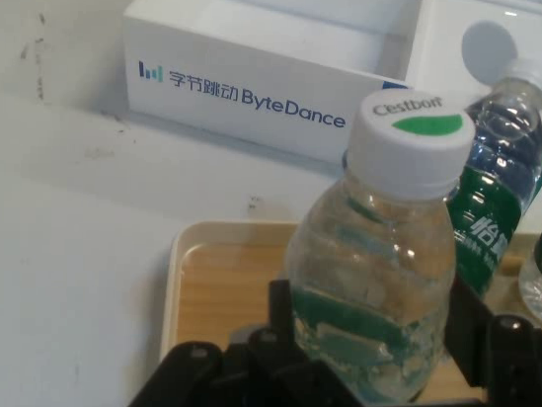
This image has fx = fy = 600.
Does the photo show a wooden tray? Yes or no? yes
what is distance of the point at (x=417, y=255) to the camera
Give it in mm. Its depth is about 162 millimeters.
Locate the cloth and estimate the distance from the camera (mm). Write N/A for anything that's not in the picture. N/A
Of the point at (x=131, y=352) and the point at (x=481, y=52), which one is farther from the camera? That would be the point at (x=481, y=52).
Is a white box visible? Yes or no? yes
